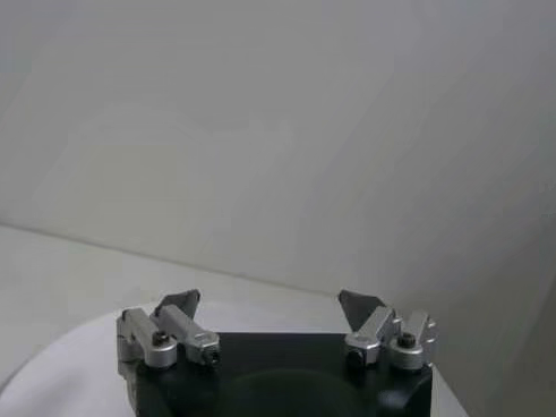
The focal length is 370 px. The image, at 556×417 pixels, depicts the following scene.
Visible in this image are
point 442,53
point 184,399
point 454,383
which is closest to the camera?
point 184,399

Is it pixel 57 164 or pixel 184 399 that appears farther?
pixel 57 164

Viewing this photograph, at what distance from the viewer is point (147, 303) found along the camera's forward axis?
440mm

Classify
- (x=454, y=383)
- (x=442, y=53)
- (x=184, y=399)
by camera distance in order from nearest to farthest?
(x=184, y=399)
(x=442, y=53)
(x=454, y=383)

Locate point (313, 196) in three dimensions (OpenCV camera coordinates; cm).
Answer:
(5.0, -1.7, 54.5)

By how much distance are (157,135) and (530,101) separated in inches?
20.18

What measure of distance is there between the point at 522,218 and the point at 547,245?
0.188ft

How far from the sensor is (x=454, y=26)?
0.495 meters

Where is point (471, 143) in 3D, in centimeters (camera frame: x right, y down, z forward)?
(26.5, -9.0, 52.7)

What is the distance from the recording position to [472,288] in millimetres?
575

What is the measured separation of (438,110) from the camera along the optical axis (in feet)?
1.697

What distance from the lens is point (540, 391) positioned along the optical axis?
612 mm

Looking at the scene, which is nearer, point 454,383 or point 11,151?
point 11,151

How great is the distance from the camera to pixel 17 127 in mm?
528

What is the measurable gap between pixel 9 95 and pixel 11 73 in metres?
0.033

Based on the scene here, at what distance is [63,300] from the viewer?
1.318 feet

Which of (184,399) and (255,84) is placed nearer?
(184,399)

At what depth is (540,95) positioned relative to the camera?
514 mm

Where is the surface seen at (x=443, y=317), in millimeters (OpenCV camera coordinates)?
(254, 169, 587)

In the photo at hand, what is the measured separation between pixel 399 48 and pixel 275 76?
166mm

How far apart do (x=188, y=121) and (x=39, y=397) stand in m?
0.379

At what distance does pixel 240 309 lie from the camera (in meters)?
0.468

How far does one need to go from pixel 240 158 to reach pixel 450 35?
31.9 centimetres
